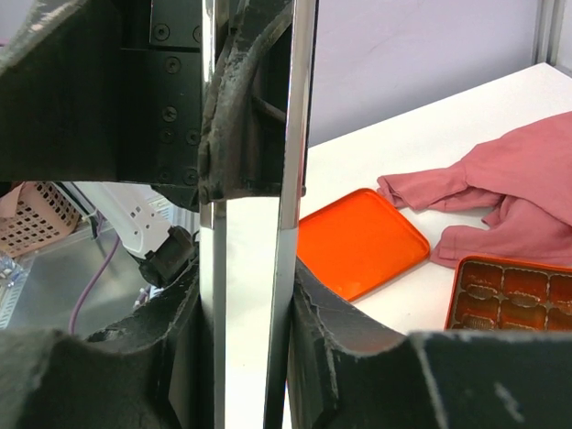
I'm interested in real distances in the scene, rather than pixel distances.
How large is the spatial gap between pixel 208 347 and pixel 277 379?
2.0 centimetres

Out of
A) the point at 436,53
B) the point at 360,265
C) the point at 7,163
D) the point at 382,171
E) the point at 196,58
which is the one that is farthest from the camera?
the point at 436,53

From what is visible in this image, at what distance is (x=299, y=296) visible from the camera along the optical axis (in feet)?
0.328

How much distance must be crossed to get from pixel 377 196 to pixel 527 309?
0.286 metres

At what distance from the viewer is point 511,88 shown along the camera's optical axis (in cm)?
78.4

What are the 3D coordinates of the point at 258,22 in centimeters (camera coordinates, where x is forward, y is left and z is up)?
(9.2, 0.7, 4.5)

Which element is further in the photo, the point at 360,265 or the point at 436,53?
the point at 436,53

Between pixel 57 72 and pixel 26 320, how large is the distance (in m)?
0.848

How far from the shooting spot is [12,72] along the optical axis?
7.4 cm

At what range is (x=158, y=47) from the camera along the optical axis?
0.460ft

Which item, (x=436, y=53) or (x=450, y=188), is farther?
(x=436, y=53)

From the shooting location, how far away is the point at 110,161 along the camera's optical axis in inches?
5.23

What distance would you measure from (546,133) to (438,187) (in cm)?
16.5

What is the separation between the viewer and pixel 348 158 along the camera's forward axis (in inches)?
31.09

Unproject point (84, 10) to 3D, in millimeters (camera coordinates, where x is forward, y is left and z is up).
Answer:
(102, 54, 55)

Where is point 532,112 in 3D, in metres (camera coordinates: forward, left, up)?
(0.723, -0.425, 0.177)

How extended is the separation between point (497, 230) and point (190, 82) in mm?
497

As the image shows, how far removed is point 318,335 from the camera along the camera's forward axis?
0.074 metres

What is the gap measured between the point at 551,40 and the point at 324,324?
3.066 feet

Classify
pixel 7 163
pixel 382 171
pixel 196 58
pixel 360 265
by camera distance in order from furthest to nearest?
pixel 382 171 → pixel 360 265 → pixel 196 58 → pixel 7 163

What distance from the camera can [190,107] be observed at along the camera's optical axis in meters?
0.144

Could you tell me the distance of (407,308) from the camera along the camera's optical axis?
541 mm
